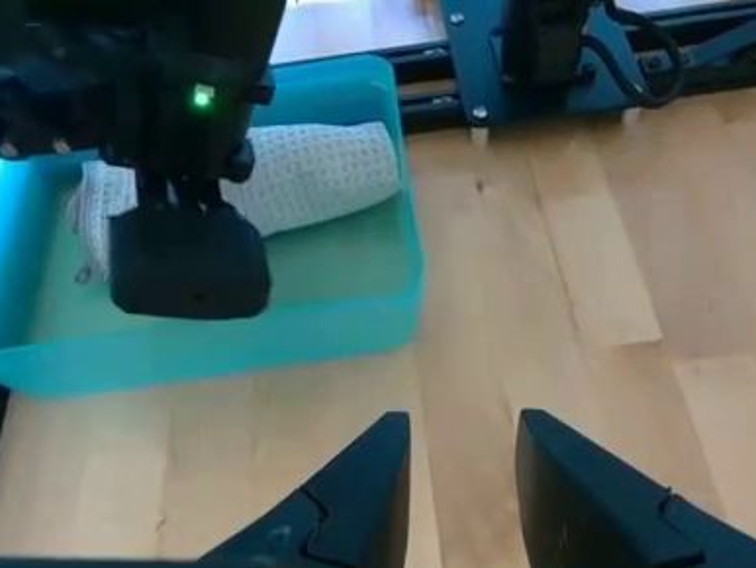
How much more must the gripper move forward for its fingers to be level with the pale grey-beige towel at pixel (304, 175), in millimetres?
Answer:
281
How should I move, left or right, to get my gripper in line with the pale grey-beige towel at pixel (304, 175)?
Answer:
left
